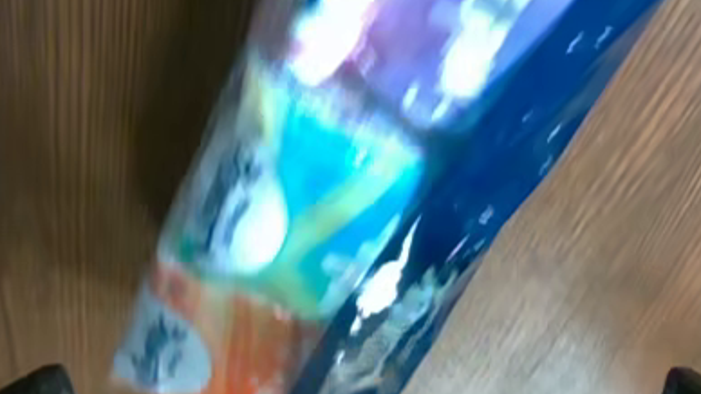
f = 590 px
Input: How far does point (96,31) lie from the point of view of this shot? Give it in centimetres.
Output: Roughly 15.6 centimetres.
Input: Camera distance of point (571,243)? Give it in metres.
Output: Roughly 0.184 metres.
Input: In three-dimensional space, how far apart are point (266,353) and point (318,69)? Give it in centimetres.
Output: Roughly 7.1 centimetres.
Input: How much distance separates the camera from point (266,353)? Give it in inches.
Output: Roughly 5.2 inches.
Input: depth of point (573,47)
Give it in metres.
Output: Roughly 0.086 metres.
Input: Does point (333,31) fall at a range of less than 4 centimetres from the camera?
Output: No.
